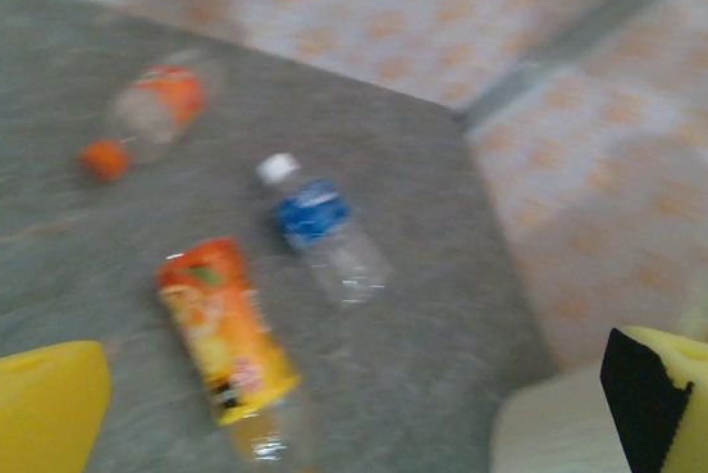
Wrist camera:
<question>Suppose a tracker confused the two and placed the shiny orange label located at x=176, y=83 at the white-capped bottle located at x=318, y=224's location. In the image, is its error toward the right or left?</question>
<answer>Right</answer>
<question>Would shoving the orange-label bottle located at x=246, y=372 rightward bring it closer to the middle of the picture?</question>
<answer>Yes</answer>
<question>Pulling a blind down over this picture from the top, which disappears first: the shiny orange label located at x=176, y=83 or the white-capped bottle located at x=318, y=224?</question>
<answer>The shiny orange label</answer>
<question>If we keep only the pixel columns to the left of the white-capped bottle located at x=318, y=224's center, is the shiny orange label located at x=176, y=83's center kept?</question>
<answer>Yes</answer>
